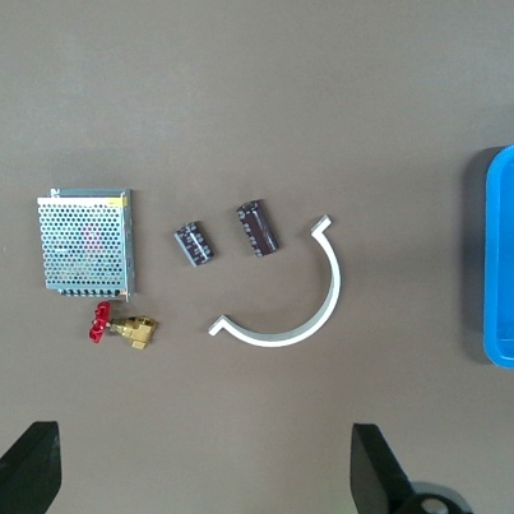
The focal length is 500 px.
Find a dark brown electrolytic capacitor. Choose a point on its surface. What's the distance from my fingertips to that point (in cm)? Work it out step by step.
Where the fingertips would meet: at (205, 451), depth: about 16.4 cm
Dark brown electrolytic capacitor: at (253, 220), depth: about 57.2 cm
Forward = object depth - fingertip depth = 57.2 - 16.4 = 40.8 cm
Right of the fingertips: about 3.0 cm
Down from the fingertips: about -11.3 cm
Total distance = sqrt(forward^2 + right^2 + down^2) = sqrt(40.8^2 + 3.0^2 + (-11.3)^2) = 42.4 cm
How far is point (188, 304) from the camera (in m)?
0.621
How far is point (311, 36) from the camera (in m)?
0.536
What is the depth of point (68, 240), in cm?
57.2
